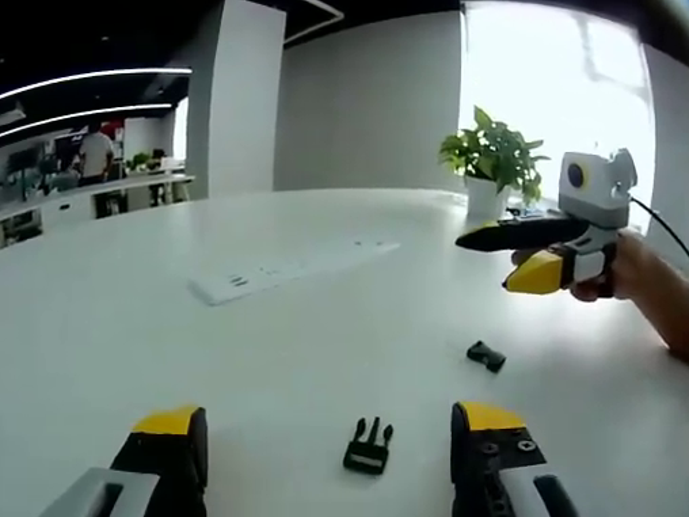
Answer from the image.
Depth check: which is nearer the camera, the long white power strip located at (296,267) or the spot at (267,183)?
long white power strip located at (296,267)
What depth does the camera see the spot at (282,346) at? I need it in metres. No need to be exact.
0.2
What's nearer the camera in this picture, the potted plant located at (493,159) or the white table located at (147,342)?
white table
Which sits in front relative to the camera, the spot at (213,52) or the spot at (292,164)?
spot at (213,52)
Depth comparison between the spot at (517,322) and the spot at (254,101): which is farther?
spot at (254,101)
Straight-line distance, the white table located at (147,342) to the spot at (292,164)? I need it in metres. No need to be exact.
3.4
